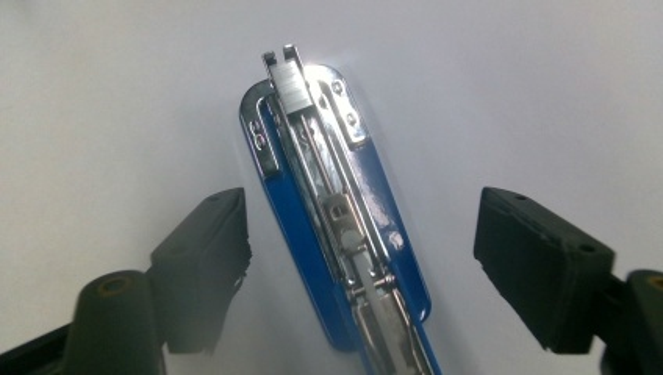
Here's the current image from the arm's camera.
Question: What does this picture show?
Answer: A blue and silver metal stapler lies on a plain white surface, between the two dark fingers of a gripper.

Question: Estimate how far from the lens the surface at (164,71) is. In m, please.
Answer: 0.187 m

Question: How much further from the camera does the surface at (457,283) appear to be than the stapler seen at (327,211)? In m, please.
Answer: 0.021 m

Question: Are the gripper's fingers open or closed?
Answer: Open, spread apart

Question: How far is the surface at (141,305) from where the picture was taken? In m, please.
Answer: 0.056 m

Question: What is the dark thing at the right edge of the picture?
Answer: A gripper finger

Question: So how far away from us is the surface at (69,61) in this picture? In m, please.
Answer: 0.190 m

